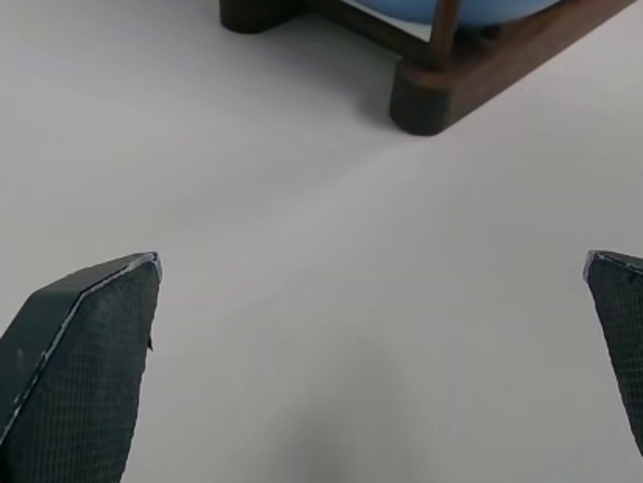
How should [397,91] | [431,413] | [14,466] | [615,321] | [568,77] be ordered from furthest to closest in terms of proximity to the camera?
[568,77]
[397,91]
[431,413]
[615,321]
[14,466]

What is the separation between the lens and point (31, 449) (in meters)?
0.061

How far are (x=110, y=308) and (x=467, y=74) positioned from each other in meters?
0.170

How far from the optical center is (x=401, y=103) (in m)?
0.213

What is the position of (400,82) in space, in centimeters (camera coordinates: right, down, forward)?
(2.7, -5.5, 21.0)

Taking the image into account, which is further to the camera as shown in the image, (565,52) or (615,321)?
(565,52)

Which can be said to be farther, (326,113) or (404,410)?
(326,113)

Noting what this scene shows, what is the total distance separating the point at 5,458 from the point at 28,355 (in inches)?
0.46

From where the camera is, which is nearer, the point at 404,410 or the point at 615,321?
the point at 615,321

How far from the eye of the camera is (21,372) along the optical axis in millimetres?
63

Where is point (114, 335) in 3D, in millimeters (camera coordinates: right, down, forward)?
(-27, 12, 82)

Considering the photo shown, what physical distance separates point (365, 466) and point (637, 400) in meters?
0.062

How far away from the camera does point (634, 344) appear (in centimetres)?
9.0

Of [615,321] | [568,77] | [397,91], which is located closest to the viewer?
[615,321]

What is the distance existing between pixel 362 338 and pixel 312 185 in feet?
0.207

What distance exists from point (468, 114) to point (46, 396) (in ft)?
0.657

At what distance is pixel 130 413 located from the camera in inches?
3.46

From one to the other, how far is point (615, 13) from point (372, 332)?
0.774 feet

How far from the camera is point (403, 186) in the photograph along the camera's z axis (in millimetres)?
203

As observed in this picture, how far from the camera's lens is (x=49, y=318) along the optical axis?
0.231 ft

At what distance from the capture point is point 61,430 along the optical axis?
0.066m

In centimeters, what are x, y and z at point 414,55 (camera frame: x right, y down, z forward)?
(3.3, -6.5, 21.5)

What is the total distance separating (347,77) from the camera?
244 millimetres
